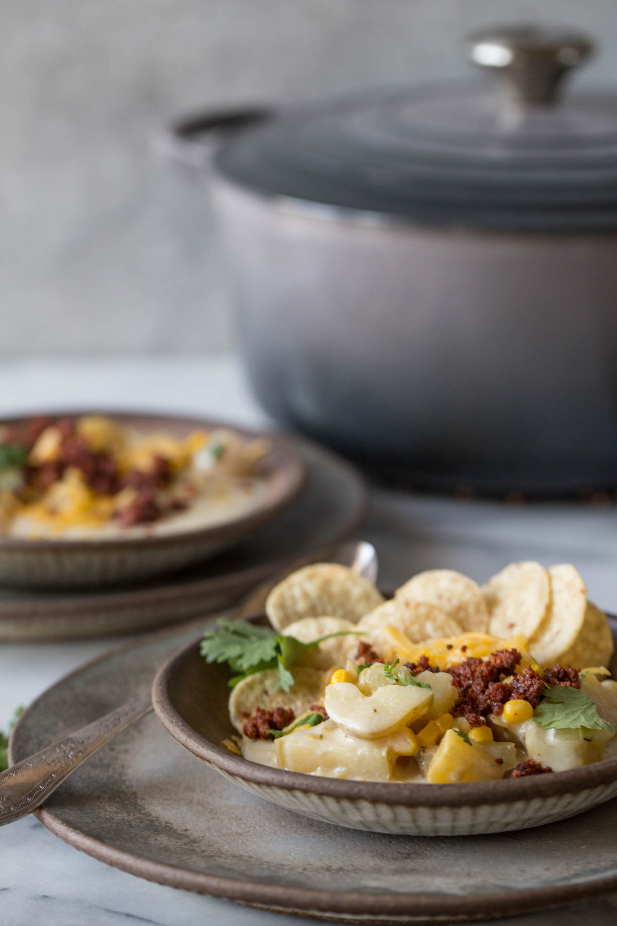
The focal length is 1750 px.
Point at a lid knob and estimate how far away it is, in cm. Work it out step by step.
Location: (529, 59)
Edge pixels: (468, 55), (588, 56)
Apparent span = sqrt((588 - 468)^2 + (56 - 55)^2) = 120 px
Actual span ≈ 5.7 cm
Depth = focal length * actual span / apparent span = 1750 * 5.7 / 120 = 83.1 cm
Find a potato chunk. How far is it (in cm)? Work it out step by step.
Location: (333, 754)
Edge pixels: (276, 745), (391, 763)
Apparent span = sqrt((391 - 276)^2 + (763 - 745)^2) = 116 px
Actual span ≈ 3.5 cm
Depth = focal length * actual span / apparent span = 1750 * 3.5 / 116 = 52.8 cm
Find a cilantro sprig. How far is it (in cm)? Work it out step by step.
Location: (257, 650)
Edge pixels: (200, 646), (359, 635)
Apparent span = sqrt((359 - 200)^2 + (646 - 635)^2) = 159 px
Actual span ≈ 5.3 cm
Depth = focal length * actual span / apparent span = 1750 * 5.3 / 159 = 58.3 cm
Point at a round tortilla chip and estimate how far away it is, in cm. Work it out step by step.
Location: (321, 595)
Edge pixels: (266, 602), (377, 589)
Apparent span = sqrt((377 - 266)^2 + (602 - 589)^2) = 112 px
Actual span ≈ 3.9 cm
Depth = focal length * actual span / apparent span = 1750 * 3.9 / 112 = 60.9 cm
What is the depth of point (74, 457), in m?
0.79
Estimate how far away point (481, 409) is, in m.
0.79
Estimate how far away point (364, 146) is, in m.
0.83
